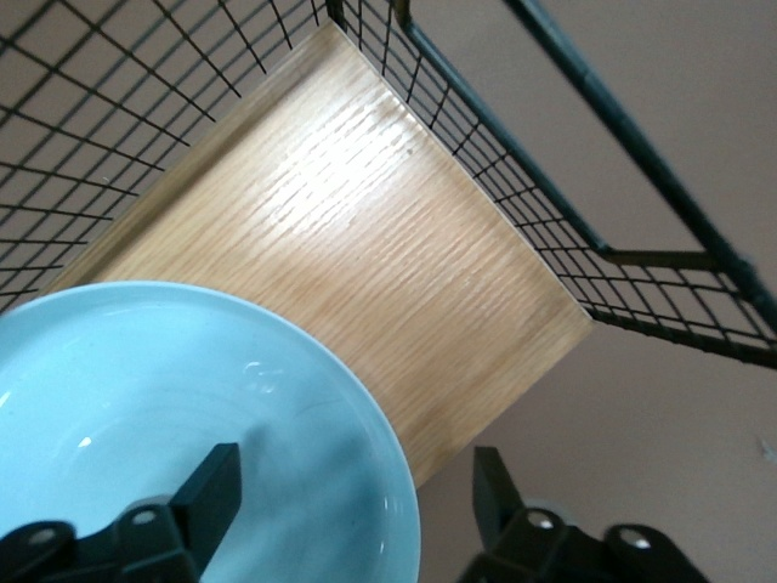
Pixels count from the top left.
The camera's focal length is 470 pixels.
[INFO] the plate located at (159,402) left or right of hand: left
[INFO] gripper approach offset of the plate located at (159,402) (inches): 0.3
